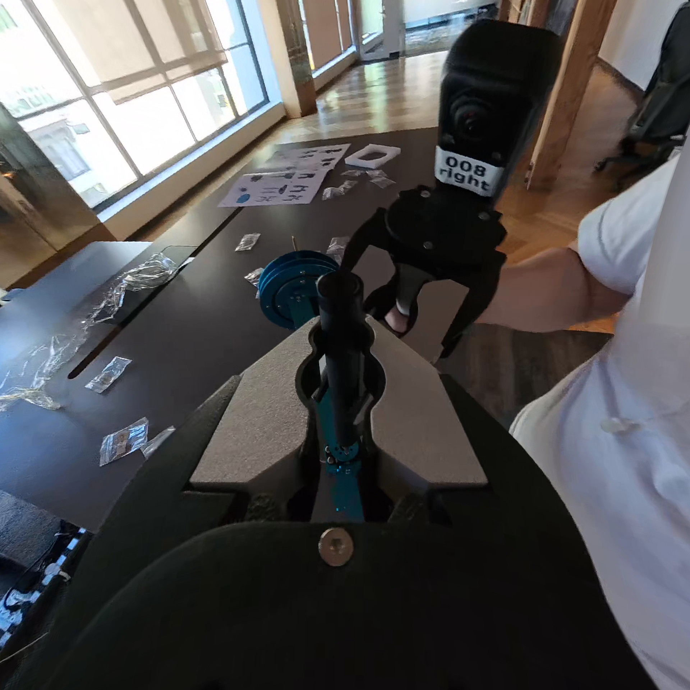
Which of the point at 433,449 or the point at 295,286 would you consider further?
the point at 295,286

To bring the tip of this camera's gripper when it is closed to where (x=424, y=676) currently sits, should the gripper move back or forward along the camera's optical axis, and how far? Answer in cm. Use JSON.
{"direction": "back", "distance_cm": 11.5}

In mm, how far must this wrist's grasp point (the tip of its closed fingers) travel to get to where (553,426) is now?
316

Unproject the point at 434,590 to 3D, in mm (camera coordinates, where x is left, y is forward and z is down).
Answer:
(-14, 45, 38)

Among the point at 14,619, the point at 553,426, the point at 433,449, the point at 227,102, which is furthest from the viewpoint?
the point at 227,102

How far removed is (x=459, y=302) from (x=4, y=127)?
3438 mm

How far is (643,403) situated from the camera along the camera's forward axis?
0.237 metres

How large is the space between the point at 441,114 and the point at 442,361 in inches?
10.96

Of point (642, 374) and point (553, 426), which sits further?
point (553, 426)

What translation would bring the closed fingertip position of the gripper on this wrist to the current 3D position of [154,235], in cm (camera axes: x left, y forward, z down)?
(218.8, 317.7, -124.8)

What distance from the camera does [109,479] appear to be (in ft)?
1.114

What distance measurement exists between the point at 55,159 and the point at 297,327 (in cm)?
416.7

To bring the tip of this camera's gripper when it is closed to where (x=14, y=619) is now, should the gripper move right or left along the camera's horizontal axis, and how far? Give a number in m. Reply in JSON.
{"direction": "left", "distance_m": 1.288}

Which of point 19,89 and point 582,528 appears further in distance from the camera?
point 19,89

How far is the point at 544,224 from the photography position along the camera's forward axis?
7.385ft

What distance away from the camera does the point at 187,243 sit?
0.701 metres

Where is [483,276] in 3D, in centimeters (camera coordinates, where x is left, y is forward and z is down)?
(-8.2, 17.2, -4.0)

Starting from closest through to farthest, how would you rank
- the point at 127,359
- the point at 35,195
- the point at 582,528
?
the point at 582,528
the point at 127,359
the point at 35,195

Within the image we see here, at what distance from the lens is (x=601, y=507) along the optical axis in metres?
0.257

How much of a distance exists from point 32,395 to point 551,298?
0.726 m

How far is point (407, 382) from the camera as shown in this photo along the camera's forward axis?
0.092 m

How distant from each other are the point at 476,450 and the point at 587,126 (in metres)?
4.933

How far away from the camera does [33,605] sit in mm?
1136

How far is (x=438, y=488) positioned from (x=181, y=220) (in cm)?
95.2

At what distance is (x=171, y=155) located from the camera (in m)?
3.967

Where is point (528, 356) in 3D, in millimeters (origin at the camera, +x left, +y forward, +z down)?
(-975, 1538, 62)

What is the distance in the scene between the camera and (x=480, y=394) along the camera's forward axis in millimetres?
1446
